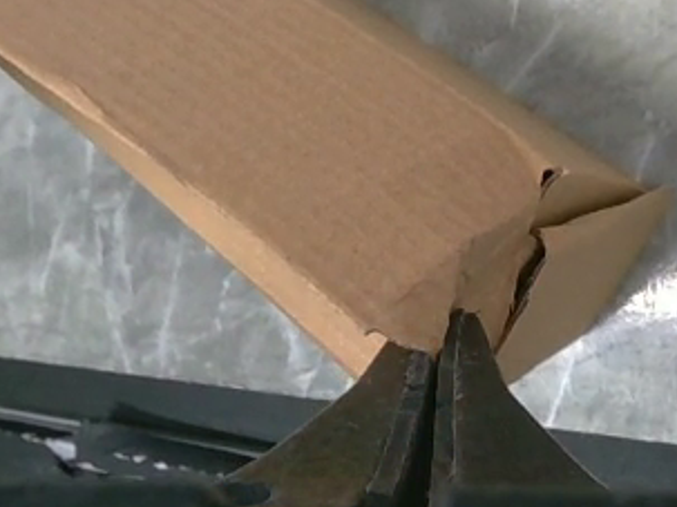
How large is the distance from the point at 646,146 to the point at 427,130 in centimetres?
8.8

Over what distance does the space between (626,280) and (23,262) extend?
0.881ft

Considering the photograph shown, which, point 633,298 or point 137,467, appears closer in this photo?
point 633,298

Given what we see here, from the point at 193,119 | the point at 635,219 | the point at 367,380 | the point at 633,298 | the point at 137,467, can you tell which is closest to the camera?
the point at 367,380

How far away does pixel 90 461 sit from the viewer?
394mm

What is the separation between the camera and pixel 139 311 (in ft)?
1.180

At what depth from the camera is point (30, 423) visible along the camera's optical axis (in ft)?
1.393

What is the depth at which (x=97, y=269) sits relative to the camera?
37.0 centimetres

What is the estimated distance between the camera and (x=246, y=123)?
16.9 centimetres

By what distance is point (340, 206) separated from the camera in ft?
0.514

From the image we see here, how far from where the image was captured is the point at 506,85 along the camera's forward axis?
24.6 cm

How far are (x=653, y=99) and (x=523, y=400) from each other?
0.321ft

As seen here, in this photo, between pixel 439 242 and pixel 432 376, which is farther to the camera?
pixel 439 242

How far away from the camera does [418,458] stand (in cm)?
8.9

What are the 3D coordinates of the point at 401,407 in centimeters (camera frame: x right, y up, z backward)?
(0.7, -1.7, -10.1)

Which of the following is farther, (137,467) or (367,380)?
(137,467)

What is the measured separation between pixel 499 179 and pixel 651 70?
0.091 m

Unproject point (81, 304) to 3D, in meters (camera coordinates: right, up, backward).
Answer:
(-0.104, -0.021, -0.381)

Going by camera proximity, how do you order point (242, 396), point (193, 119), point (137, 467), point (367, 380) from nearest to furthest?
point (367, 380)
point (193, 119)
point (242, 396)
point (137, 467)

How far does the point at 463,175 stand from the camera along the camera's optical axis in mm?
157

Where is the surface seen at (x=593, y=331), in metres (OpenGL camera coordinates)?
(0.072, -0.022, -0.243)

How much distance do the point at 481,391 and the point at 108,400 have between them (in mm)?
306

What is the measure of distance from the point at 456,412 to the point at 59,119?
0.305 metres
